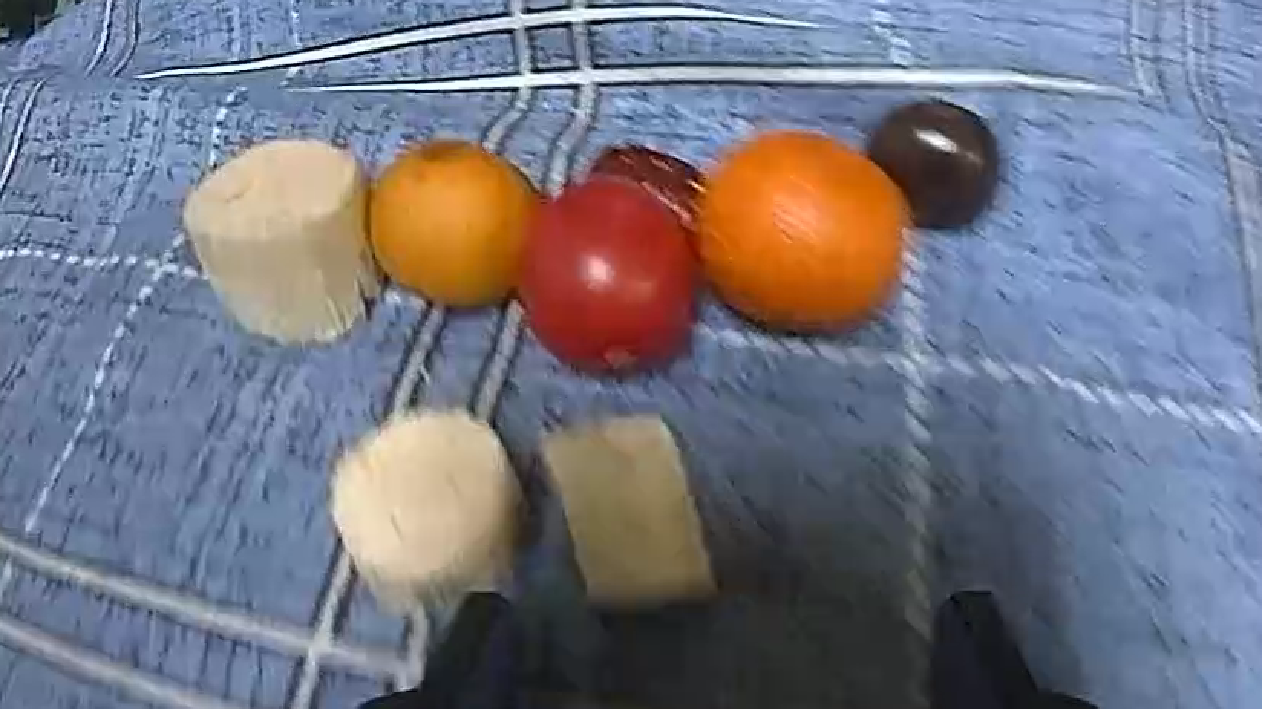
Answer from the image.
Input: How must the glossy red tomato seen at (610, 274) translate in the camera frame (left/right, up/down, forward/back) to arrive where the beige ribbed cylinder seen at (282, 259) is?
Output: 0.059 metres left; 0.004 metres up; 0.004 metres forward
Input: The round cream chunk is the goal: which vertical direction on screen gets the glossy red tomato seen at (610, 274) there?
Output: down
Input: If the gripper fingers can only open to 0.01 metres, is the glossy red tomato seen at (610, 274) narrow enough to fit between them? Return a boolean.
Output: false
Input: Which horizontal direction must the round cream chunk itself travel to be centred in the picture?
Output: right
